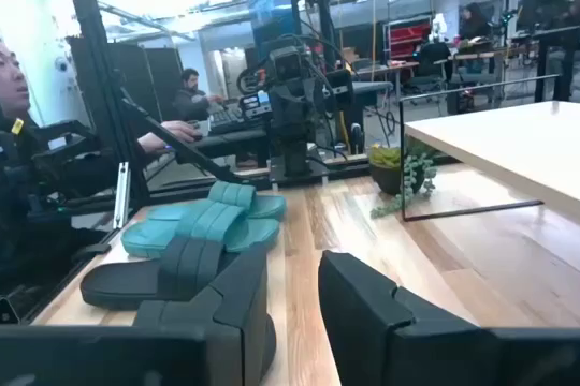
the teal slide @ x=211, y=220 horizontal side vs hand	Left
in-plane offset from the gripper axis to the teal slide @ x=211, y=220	Left: 3 in, then down: 6 in
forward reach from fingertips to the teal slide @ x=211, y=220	14 in
